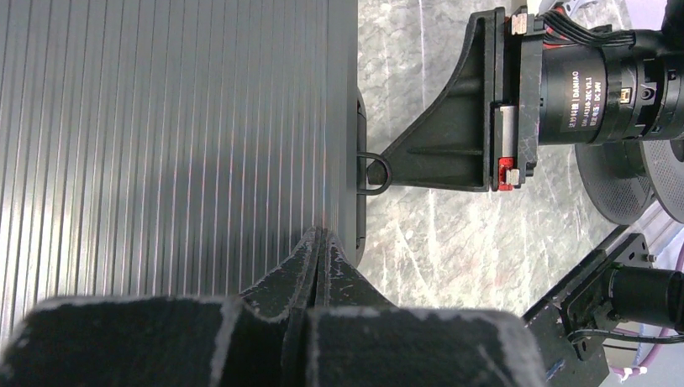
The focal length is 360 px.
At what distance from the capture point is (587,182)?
43.9 cm

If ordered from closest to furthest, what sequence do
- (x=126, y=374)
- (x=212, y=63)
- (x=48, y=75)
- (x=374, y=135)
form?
(x=126, y=374) < (x=48, y=75) < (x=212, y=63) < (x=374, y=135)

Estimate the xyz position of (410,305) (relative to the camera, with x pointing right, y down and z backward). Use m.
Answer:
(0.056, 0.092, -0.297)

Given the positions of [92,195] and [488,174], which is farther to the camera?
[488,174]

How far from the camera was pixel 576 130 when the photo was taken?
0.654 ft

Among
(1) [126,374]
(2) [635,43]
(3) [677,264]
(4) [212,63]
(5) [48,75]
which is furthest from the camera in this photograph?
(3) [677,264]

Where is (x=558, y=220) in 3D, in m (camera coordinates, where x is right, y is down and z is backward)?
(0.242, 0.030, -0.405)

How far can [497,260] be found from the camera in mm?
351

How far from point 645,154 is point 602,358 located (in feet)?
0.777

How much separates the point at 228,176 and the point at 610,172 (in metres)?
0.509

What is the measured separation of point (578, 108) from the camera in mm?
192

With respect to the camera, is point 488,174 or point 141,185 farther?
point 488,174

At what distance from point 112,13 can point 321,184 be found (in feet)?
0.316

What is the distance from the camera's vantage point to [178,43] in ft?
0.429

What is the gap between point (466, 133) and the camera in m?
0.221

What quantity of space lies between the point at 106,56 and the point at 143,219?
0.056m

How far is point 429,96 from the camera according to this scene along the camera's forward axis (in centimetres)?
32.5

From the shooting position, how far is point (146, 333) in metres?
0.031

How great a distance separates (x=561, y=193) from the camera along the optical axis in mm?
413

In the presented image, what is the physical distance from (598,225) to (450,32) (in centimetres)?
30.4

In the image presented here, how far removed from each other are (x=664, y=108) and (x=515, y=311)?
0.237 metres

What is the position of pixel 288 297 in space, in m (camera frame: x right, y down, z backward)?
(-0.012, 0.022, -0.078)
